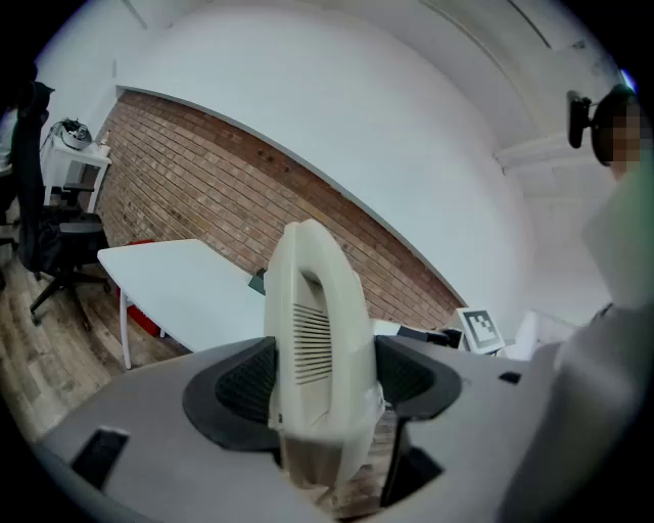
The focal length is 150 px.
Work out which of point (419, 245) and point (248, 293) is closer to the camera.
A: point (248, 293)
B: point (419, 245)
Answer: A
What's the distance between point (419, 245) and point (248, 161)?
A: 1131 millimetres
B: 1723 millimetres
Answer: A
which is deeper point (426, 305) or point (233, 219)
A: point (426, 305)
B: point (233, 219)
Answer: A
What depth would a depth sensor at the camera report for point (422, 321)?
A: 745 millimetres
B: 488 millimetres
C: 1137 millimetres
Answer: C
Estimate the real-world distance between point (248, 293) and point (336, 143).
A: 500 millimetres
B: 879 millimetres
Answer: B
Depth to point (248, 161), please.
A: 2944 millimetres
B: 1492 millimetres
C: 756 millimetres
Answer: C
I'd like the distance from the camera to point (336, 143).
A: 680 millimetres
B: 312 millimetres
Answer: A
